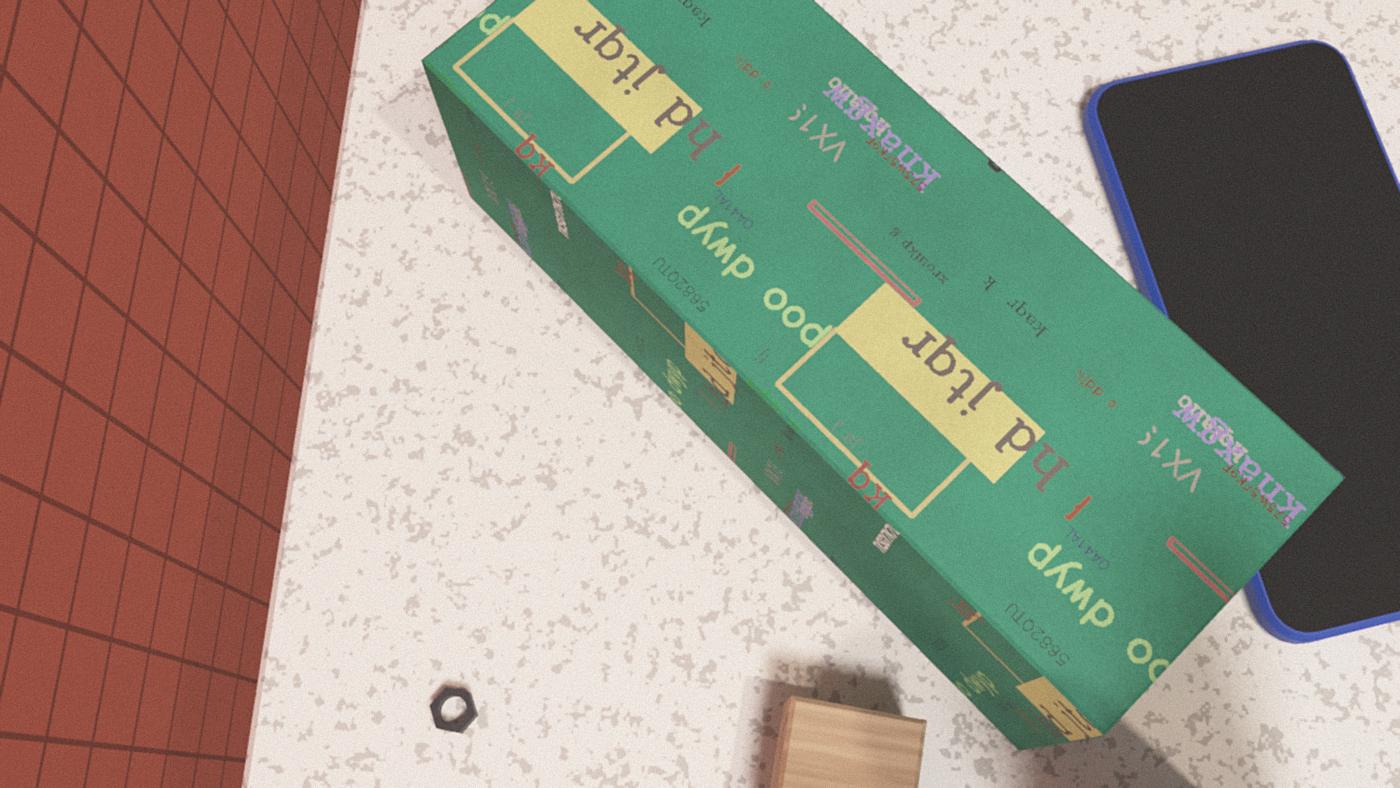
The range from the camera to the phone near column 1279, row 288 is 35.3 centimetres.
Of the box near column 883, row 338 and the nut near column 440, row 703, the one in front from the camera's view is the box.
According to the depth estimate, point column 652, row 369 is 34.2 centimetres from the camera.
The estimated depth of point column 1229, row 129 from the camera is 36.5 centimetres.
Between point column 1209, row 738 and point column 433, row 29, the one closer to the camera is point column 1209, row 738.
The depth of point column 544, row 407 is 35.1 centimetres.
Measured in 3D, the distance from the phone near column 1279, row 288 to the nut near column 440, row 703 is 23.2 centimetres.
